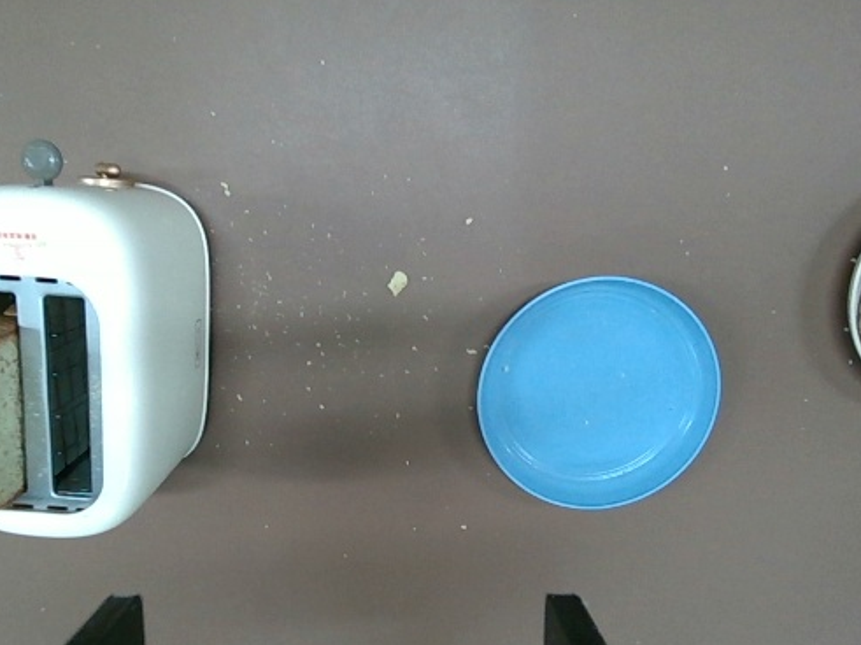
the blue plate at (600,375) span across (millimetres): 199
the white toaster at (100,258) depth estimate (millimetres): 393
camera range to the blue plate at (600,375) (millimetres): 565
